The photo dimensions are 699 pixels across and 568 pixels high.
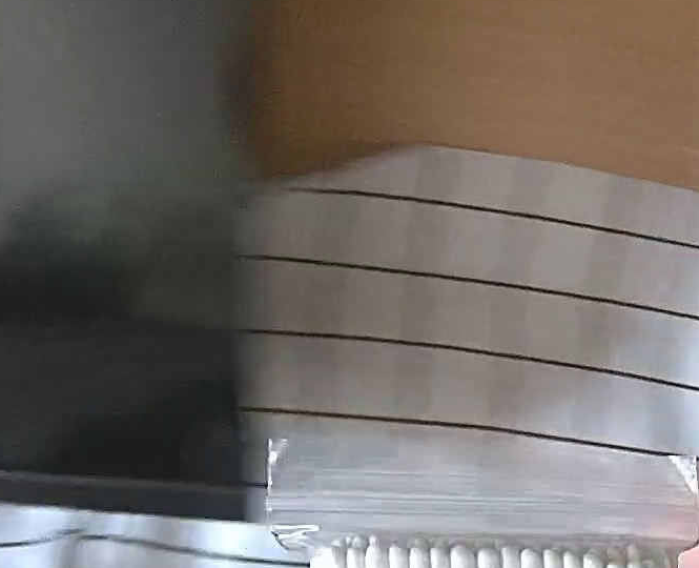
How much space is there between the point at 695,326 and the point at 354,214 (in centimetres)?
18.2

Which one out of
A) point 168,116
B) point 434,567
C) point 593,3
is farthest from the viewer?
point 593,3

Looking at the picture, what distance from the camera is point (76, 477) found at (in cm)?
28.7

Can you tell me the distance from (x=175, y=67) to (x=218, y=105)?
0.060ft

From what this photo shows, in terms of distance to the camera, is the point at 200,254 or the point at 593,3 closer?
the point at 200,254

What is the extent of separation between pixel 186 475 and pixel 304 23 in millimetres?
211

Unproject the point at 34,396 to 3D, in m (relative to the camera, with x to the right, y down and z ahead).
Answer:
(-0.117, 0.035, 0.273)

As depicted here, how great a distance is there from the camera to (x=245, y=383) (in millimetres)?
267

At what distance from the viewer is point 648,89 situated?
35.5 cm

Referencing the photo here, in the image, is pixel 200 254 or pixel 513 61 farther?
pixel 513 61

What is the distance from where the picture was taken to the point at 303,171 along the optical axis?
382mm

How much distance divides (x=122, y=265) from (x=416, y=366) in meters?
0.17

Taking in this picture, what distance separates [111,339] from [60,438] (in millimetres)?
49

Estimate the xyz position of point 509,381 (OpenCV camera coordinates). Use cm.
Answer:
(7.7, 4.7, 37.4)

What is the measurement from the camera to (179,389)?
0.27 meters

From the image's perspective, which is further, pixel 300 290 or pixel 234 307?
pixel 300 290

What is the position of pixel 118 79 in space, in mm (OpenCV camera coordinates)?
(-72, -65, 230)

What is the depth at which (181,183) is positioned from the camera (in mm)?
242

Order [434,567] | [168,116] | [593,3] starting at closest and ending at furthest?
[434,567] < [168,116] < [593,3]

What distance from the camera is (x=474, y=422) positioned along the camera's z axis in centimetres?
37.1

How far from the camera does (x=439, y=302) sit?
38.1 centimetres

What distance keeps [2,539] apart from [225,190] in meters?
0.22

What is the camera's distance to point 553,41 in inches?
13.79
